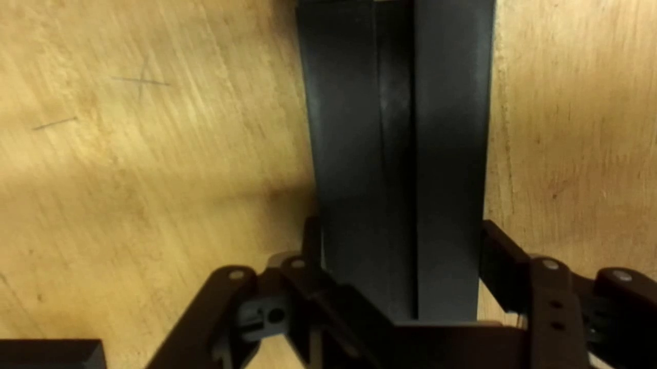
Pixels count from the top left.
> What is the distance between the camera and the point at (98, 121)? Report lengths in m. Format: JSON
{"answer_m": 0.14}
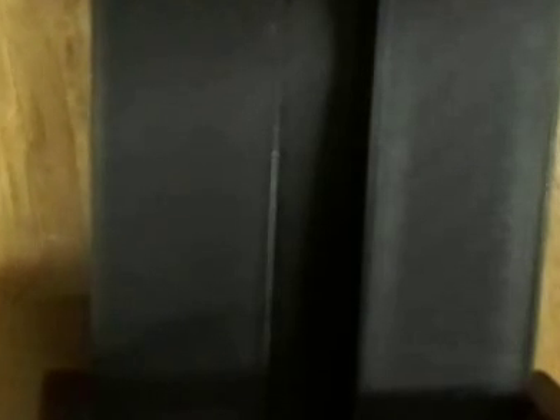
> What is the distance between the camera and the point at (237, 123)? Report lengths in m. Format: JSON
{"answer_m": 0.14}
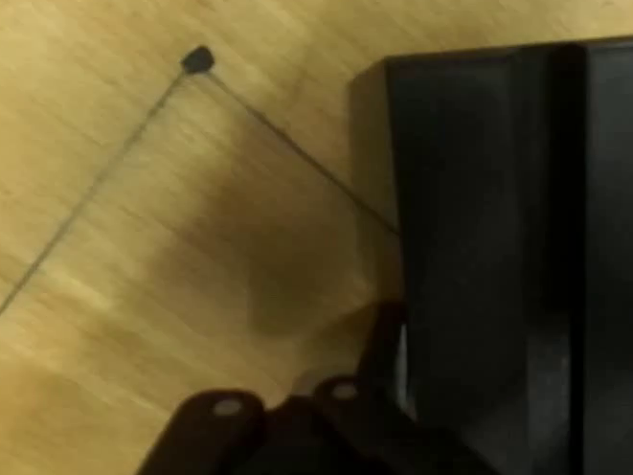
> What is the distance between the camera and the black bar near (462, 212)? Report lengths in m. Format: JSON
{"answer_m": 0.13}
